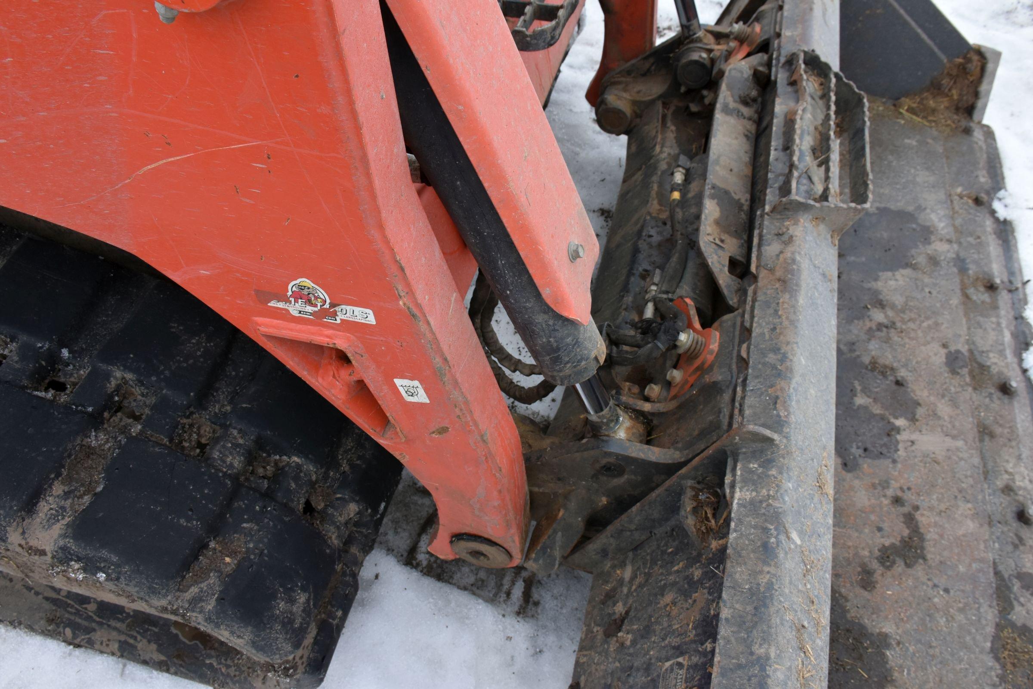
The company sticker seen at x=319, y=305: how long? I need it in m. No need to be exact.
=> Roughly 0.13 m.
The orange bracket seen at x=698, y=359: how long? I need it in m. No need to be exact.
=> Roughly 0.14 m.
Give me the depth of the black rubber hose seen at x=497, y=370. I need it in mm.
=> Its depth is about 1548 mm.
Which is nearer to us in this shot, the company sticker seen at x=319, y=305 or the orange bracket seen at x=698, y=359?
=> Going with the company sticker.
